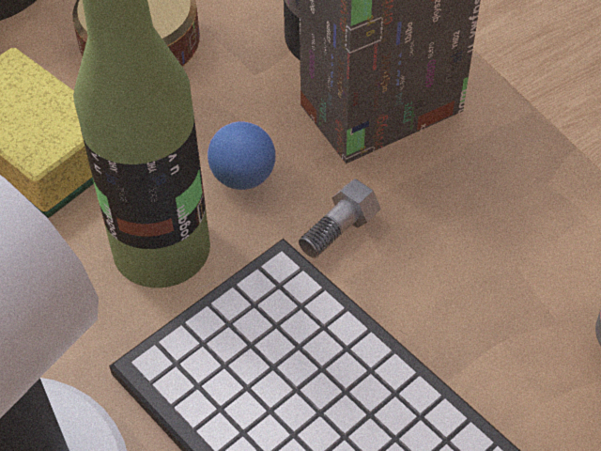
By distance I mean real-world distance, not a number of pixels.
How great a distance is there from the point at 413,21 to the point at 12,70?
0.26 m

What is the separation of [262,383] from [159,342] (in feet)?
0.21

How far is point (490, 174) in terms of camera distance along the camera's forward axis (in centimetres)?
71.7

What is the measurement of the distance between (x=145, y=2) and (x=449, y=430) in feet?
0.89

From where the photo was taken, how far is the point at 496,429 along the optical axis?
1.949ft

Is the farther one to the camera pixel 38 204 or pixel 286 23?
pixel 286 23

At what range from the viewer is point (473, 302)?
658mm

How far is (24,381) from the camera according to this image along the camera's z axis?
0.43m

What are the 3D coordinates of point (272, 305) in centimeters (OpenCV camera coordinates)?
(-1.6, 4.6, 63.8)

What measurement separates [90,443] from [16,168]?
0.628ft

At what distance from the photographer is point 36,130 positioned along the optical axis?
690 mm

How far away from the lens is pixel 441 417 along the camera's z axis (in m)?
0.59

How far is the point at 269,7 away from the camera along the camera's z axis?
813mm

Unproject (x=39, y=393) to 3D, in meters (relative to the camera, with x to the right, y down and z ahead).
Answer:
(-0.114, 0.073, 0.487)

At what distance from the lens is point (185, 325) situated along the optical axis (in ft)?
2.08

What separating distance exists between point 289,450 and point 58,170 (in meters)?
0.23

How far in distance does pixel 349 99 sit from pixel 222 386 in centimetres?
19.2

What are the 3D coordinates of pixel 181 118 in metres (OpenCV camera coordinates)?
(-0.061, -0.054, 0.569)

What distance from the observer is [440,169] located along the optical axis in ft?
2.36
